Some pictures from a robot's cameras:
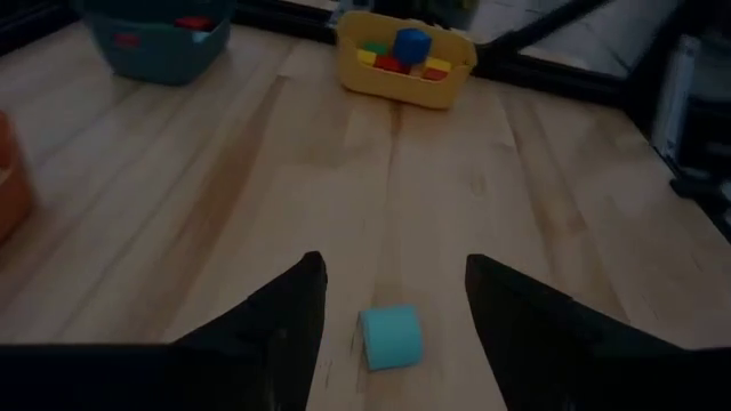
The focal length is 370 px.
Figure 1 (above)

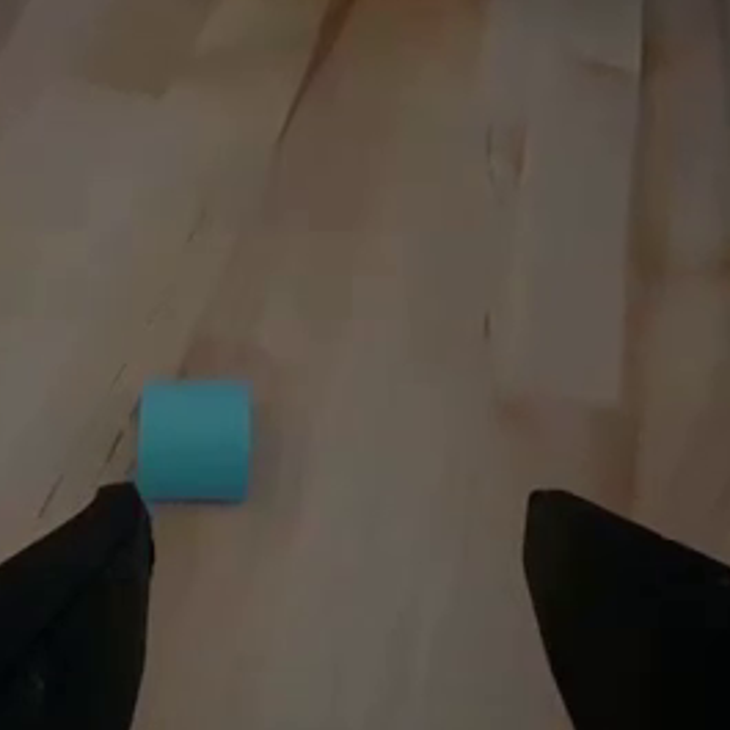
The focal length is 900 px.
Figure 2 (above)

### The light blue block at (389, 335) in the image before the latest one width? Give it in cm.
3.3 cm wide.

